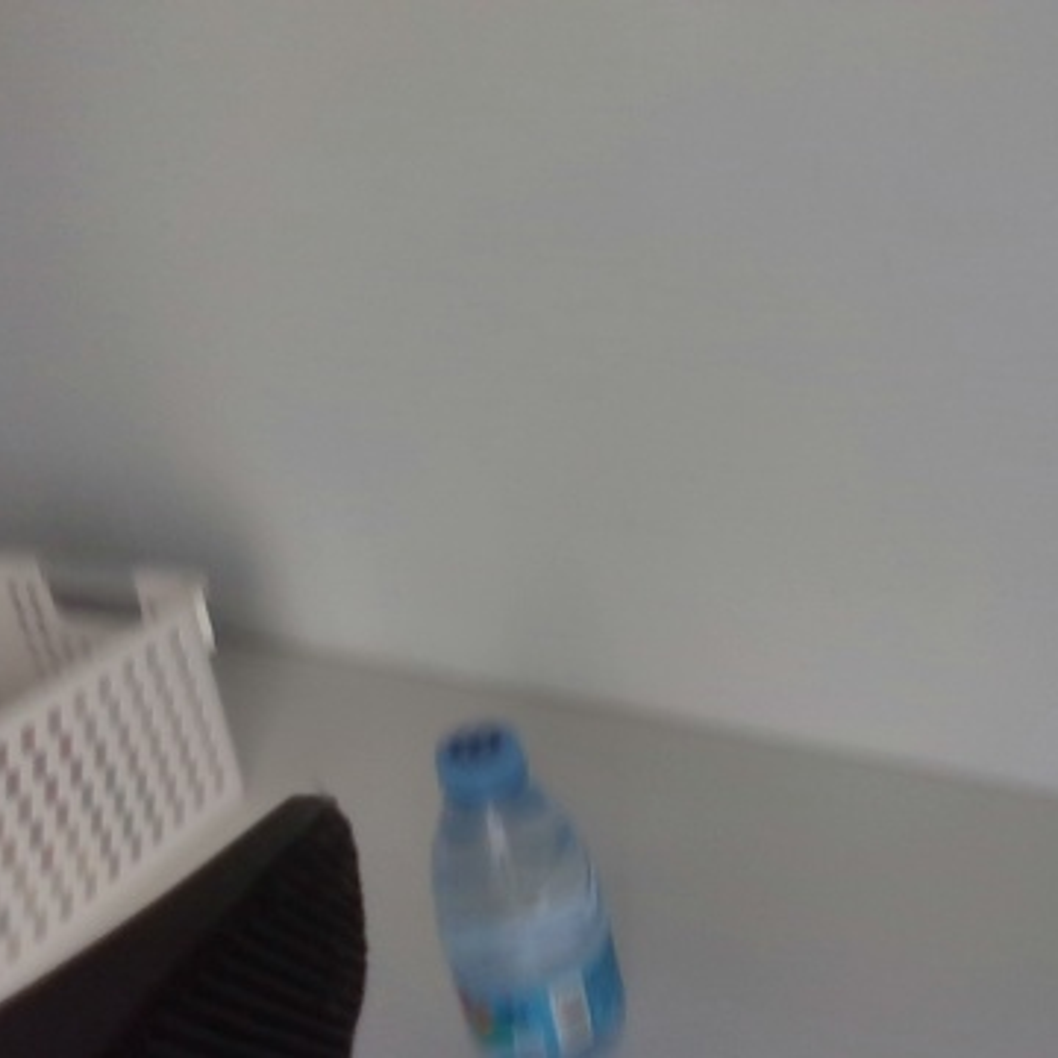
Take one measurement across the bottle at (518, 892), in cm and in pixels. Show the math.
True size ≈ 5.9 cm
Opposite edges: (437, 907), (599, 878)
Size in pixels = sqrt((599 - 437)^2 + (907 - 878)^2) = 165 px
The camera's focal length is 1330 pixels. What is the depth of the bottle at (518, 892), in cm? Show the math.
Depth = focal length * true size / size in pixels = 1330 * 5.9 / 165 = 47.6 cm
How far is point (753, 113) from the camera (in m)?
0.54
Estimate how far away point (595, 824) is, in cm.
68.3
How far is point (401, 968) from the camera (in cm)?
60.8
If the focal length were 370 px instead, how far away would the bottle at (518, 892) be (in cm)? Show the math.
Depth = focal length * true size / size in pixels = 370 * 5.9 / 165 = 13.2 cm
